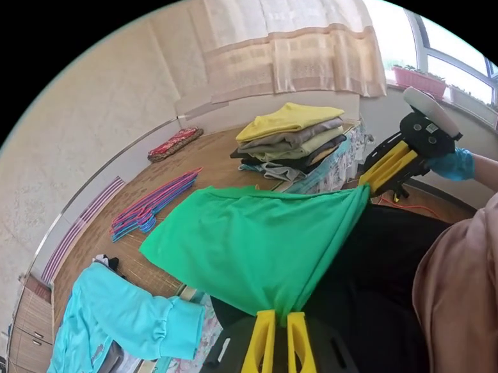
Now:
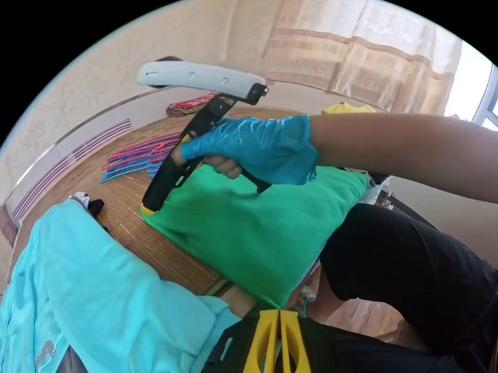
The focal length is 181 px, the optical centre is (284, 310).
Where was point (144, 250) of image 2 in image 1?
[145, 284]
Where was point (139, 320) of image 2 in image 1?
[142, 318]
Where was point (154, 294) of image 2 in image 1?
[148, 304]
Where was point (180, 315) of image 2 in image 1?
[157, 310]
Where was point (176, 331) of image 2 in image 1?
[155, 318]
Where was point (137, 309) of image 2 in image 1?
[141, 313]
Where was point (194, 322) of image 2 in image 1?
[161, 312]
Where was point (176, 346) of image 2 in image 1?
[155, 324]
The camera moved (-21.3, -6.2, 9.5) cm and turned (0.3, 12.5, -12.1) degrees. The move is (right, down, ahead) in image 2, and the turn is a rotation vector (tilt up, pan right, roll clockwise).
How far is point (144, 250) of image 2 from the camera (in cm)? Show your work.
Same point in image 1: (145, 284)
Lens distortion: too large to triangulate
Estimated depth ≈ 21.3 cm
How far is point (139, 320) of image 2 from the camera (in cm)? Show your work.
Same point in image 1: (142, 318)
Lens distortion: too large to triangulate
Estimated depth ≈ 15.0 cm
